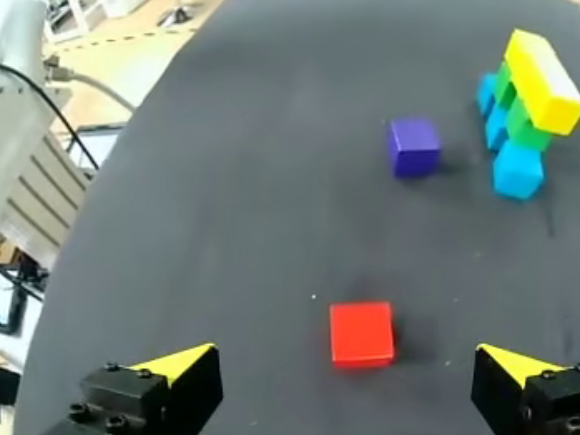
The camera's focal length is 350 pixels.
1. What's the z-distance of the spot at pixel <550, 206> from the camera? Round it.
9 in
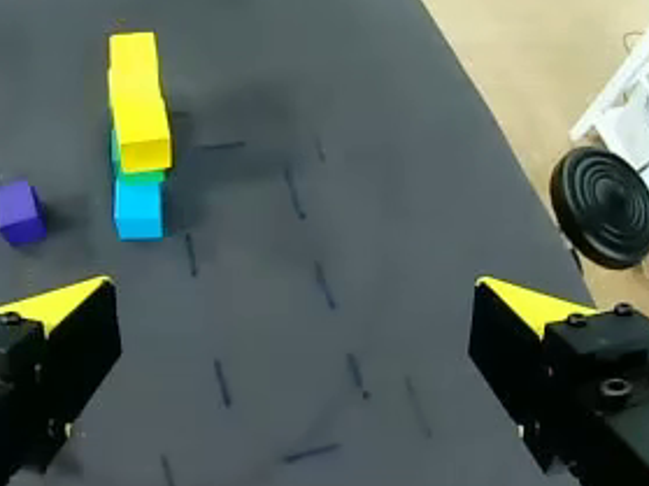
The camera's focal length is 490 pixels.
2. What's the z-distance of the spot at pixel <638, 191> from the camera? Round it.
39 in
